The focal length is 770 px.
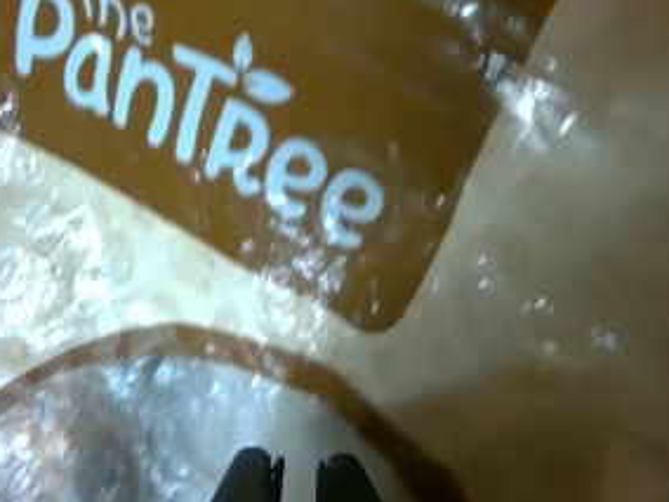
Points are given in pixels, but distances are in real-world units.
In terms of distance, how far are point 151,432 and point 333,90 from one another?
0.171 ft

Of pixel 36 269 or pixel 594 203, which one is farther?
pixel 36 269

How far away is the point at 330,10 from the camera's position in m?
0.08

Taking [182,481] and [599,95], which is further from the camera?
[182,481]

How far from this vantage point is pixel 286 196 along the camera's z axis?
8.7cm

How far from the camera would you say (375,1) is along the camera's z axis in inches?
3.00

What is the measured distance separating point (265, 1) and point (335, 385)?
0.04 m

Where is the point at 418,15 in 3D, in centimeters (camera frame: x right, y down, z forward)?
(0.8, -2.3, 7.5)

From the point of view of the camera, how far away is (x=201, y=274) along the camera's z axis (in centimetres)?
9.5

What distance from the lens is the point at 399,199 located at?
0.08 m

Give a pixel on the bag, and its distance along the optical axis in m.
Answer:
(279,97), 0.084 m

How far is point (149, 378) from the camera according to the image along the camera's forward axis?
10.1 cm

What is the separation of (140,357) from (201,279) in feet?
0.05

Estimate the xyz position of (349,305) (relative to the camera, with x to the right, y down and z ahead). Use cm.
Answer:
(0.2, 0.6, 8.7)

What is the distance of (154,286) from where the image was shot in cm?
9.7

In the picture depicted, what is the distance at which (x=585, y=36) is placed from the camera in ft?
0.23

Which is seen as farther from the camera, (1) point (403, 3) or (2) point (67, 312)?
(2) point (67, 312)
